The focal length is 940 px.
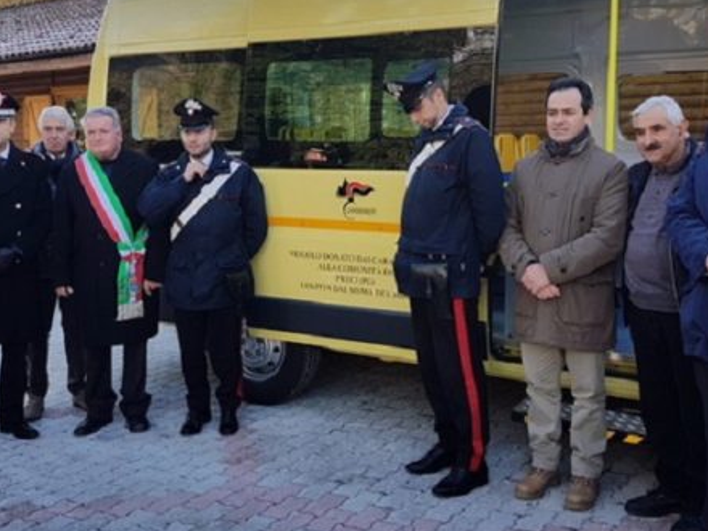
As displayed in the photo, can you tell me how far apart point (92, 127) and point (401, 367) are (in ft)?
9.53

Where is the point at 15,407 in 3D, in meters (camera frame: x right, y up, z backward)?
(-1.92, -0.81, -5.24)

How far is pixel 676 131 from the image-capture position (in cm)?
384

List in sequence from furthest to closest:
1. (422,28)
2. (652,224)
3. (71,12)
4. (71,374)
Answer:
(71,12) > (71,374) > (422,28) > (652,224)

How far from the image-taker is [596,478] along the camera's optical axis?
4.24 m

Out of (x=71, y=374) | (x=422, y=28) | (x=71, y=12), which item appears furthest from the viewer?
(x=71, y=12)

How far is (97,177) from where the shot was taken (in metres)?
5.17

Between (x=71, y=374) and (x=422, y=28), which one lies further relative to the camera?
(x=71, y=374)

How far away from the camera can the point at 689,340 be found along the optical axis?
3.45m

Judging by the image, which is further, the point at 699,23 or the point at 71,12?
the point at 71,12

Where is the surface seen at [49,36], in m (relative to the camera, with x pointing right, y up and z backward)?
(-5.21, 3.92, -15.65)

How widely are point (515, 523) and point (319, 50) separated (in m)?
2.75

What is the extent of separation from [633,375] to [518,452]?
0.76 metres

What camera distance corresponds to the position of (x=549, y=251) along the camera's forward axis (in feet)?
13.4

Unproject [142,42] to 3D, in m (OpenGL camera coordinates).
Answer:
(-1.41, 1.48, -6.11)

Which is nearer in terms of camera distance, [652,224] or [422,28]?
[652,224]

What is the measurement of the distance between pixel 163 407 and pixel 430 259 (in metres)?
2.36

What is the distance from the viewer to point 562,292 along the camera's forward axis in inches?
161

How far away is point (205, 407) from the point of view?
5395mm

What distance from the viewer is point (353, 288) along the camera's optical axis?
5.17m

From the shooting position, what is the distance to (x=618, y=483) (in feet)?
14.9

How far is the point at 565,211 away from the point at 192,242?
208 centimetres

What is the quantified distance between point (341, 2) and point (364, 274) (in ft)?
4.97
